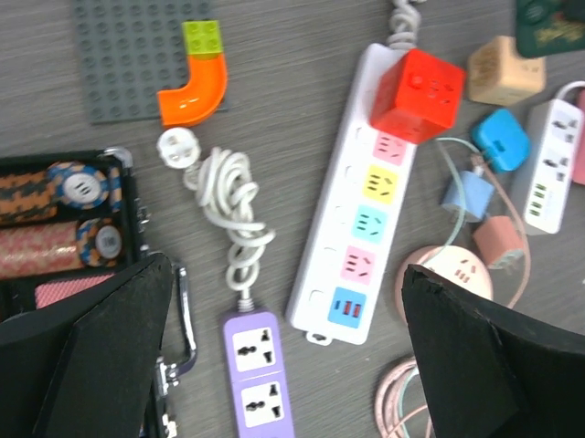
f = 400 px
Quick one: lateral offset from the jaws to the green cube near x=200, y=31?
left by 8.5 cm
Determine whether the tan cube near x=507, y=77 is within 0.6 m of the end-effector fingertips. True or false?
true
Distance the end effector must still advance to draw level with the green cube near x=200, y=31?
about 28.8 cm
